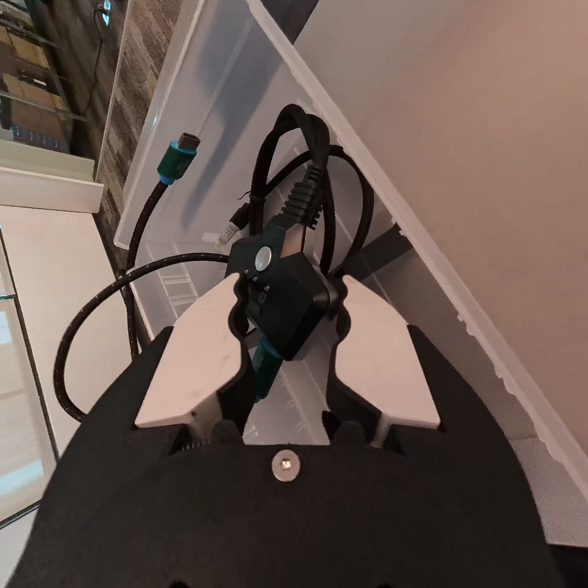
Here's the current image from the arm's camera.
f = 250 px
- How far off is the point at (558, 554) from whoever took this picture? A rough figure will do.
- About 0.14 meters from the camera.
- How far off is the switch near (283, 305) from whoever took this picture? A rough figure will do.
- About 0.12 meters from the camera.
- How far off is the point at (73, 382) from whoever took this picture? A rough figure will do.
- About 1.96 meters from the camera.
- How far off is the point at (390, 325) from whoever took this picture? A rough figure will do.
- About 0.09 meters from the camera.
